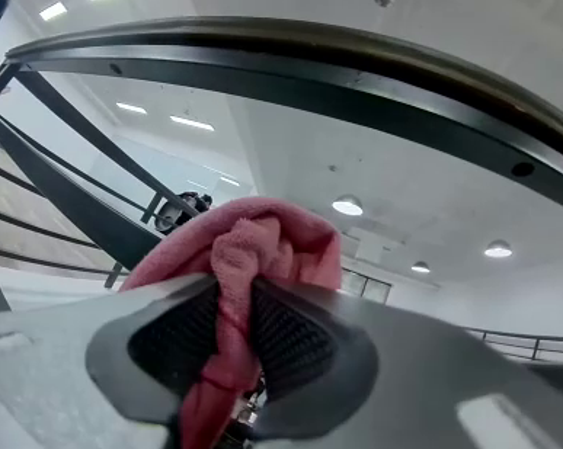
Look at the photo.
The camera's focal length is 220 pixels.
Compare the depth of the cloth at (250, 246) and the handrail at (371, 86). Which is farther?
the handrail

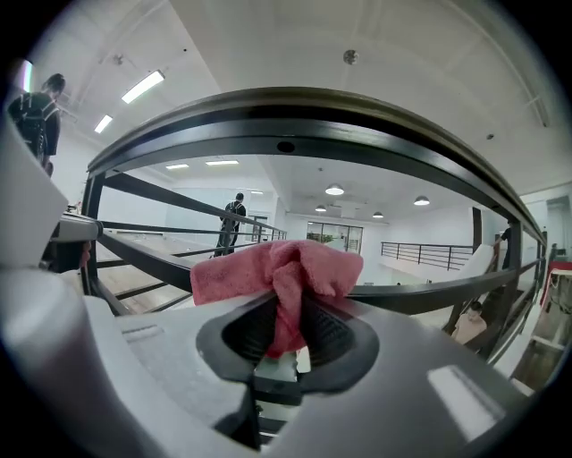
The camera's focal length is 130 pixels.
Compare the depth of point (216, 213) and point (247, 199). Which is farther?
point (247, 199)

